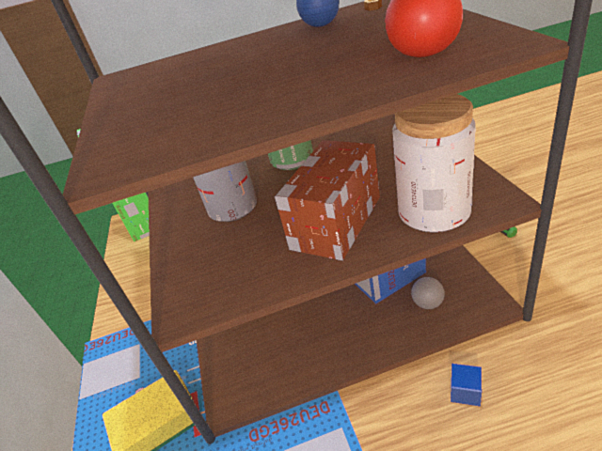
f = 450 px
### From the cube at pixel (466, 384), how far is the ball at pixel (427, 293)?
0.126 m

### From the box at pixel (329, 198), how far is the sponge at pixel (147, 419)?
0.345 m

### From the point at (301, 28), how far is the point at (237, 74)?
0.142 m

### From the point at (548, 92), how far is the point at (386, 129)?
0.594 m

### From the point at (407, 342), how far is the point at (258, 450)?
0.224 m

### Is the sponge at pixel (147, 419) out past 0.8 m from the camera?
no

